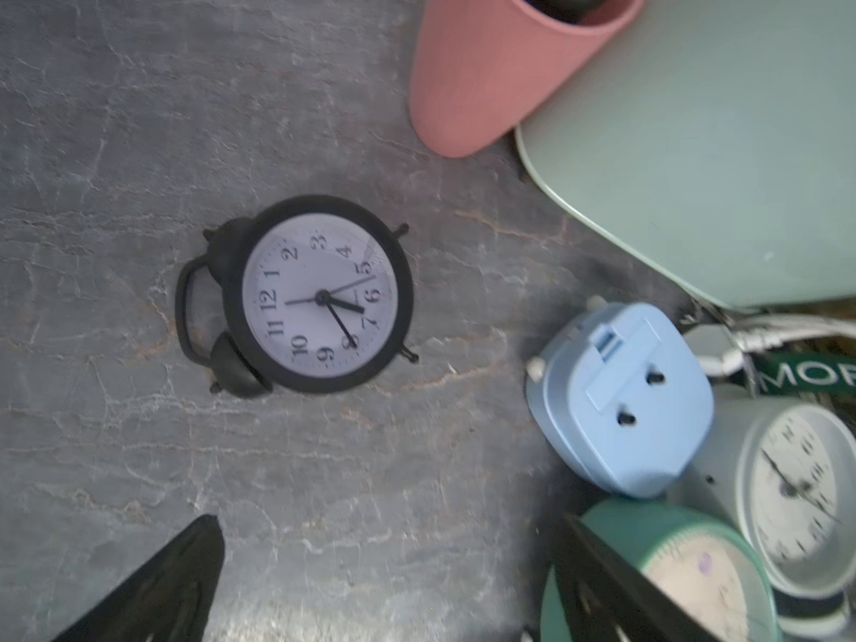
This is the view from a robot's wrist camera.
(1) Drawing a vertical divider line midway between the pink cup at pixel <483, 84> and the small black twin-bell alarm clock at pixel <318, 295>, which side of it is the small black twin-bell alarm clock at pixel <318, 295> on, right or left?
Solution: left
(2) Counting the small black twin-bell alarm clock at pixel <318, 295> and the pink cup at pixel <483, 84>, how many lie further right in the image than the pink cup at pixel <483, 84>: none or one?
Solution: none
